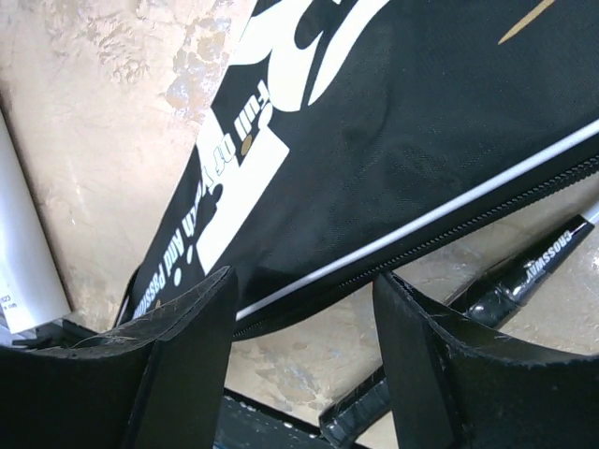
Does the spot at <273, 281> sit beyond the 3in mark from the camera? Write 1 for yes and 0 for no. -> 1
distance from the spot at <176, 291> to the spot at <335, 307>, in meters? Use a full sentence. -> As the crow flies, the spot at <176, 291> to the spot at <335, 307> is 0.109m.
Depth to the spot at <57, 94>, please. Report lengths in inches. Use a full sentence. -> The depth of the spot at <57, 94> is 15.9in.
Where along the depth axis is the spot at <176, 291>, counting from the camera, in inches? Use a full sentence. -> From the viewpoint of this photo, the spot at <176, 291> is 9.5in away.
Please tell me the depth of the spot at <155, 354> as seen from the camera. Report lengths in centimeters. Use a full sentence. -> The spot at <155, 354> appears at a camera distance of 6.9cm.
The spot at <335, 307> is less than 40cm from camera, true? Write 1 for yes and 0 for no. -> 1
